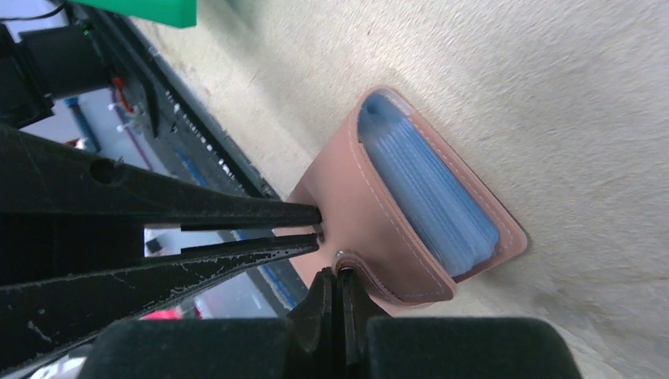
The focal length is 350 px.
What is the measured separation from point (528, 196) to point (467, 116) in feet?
0.101

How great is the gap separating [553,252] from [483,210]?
0.024m

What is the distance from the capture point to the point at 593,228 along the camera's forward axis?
0.310 feet

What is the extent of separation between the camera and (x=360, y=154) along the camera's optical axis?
0.397ft

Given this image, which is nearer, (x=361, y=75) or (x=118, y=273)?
(x=118, y=273)

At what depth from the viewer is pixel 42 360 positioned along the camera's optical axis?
84 mm

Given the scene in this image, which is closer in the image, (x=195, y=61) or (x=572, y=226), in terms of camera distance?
(x=572, y=226)

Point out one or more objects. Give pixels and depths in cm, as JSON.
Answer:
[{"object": "reddish-brown card holder", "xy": [361, 191], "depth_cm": 12.3}]

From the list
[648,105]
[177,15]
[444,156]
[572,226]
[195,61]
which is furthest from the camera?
[195,61]

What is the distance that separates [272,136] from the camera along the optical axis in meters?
0.209

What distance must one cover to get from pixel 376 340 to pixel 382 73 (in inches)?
4.30

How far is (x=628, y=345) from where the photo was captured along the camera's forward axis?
0.332 ft

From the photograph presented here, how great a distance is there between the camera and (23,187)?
0.086 m

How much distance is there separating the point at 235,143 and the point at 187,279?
0.157 meters

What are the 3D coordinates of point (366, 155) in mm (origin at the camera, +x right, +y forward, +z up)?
(11, 122, 12)

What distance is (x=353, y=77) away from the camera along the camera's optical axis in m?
0.139

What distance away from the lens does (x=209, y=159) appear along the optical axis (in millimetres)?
304

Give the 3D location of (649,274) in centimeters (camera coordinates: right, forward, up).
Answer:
(8.3, 8.9, -2.2)
